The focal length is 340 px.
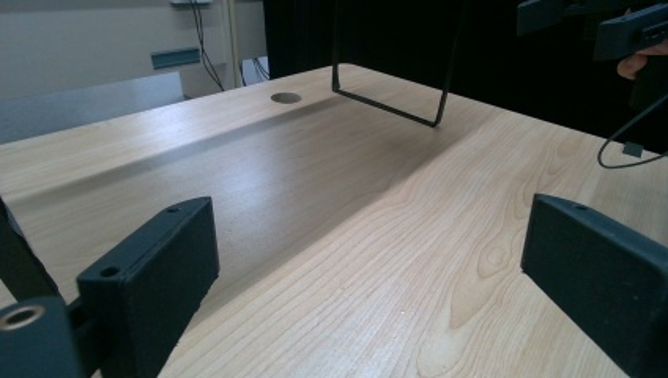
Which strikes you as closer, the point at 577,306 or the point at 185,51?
the point at 577,306

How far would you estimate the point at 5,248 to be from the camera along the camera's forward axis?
0.15 metres

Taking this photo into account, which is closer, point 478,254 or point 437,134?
point 478,254

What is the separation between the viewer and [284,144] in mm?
416

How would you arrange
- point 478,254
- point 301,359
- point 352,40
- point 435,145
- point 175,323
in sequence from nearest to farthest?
point 175,323 → point 301,359 → point 478,254 → point 435,145 → point 352,40

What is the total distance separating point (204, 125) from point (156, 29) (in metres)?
1.12

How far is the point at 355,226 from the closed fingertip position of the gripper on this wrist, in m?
0.18

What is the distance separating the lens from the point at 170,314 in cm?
7.2

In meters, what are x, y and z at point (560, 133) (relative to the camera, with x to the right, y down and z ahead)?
(0.332, -0.083, 0.500)

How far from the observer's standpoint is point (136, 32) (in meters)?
1.26

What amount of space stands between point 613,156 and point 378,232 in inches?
14.60

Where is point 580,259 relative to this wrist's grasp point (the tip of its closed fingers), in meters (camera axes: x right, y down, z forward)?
(0.046, 0.008, -0.037)

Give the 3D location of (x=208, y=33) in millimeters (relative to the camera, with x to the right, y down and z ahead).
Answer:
(-533, -661, 1442)

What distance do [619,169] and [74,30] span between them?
1503mm

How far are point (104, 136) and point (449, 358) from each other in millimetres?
430

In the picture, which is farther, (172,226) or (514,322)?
(514,322)

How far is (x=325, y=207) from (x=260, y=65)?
62.17 inches

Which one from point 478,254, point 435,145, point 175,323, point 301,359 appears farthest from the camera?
point 435,145

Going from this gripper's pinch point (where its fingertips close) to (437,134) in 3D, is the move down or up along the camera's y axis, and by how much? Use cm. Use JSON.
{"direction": "up", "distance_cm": 8.3}

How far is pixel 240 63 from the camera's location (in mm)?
1608

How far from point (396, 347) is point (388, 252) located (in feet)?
0.26

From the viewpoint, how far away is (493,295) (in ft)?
0.77

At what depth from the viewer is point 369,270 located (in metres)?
0.25

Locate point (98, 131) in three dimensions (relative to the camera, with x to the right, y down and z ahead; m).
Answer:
(-0.288, -0.071, 0.414)

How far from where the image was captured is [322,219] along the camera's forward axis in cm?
29.6

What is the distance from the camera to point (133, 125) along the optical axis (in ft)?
1.44

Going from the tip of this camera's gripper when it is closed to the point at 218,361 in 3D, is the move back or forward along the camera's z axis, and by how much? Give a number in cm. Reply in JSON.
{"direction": "forward", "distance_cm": 7.1}
